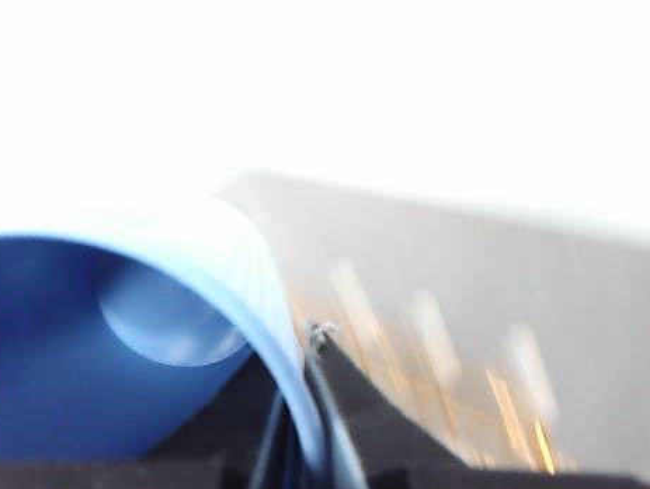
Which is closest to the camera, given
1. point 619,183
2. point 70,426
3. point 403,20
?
point 70,426

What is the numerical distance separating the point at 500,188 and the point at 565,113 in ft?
0.32

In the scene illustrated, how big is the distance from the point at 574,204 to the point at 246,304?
0.56 meters

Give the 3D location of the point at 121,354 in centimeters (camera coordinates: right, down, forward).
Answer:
(-6.3, 3.4, 19.6)

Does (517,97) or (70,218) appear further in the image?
(517,97)

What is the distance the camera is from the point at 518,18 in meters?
0.58

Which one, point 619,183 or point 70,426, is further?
point 619,183

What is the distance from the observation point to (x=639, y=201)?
567 mm

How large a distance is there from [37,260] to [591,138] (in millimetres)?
537

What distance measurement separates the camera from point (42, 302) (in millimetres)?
170

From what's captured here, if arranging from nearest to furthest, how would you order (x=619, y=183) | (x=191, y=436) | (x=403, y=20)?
(x=191, y=436) → (x=619, y=183) → (x=403, y=20)

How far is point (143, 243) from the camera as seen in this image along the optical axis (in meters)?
0.09

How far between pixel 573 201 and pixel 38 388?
1.770 ft

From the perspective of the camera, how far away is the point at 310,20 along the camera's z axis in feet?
2.35

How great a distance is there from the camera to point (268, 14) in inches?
29.26

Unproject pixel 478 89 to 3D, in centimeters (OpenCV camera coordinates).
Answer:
(15.3, -15.5, 63.4)

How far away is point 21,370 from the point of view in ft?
0.54

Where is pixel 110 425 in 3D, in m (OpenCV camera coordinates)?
(-0.060, 0.051, 0.178)

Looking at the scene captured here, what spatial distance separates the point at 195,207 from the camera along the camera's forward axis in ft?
0.73

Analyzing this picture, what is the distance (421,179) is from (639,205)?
219mm

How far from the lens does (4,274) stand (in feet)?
0.50

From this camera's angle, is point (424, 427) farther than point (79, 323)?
Yes

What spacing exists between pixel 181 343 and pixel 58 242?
5.5cm
